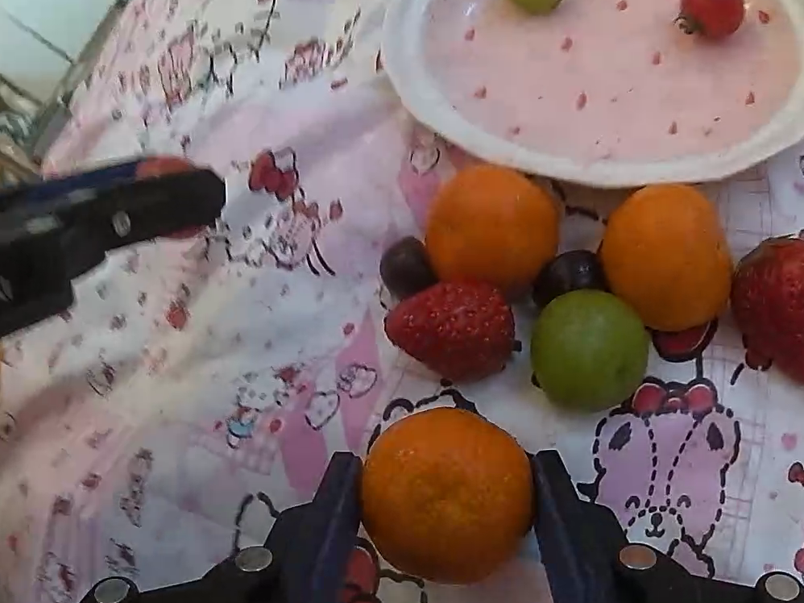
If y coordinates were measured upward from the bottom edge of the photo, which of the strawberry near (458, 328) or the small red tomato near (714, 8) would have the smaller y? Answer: the strawberry
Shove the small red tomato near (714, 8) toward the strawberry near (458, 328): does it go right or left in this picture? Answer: left
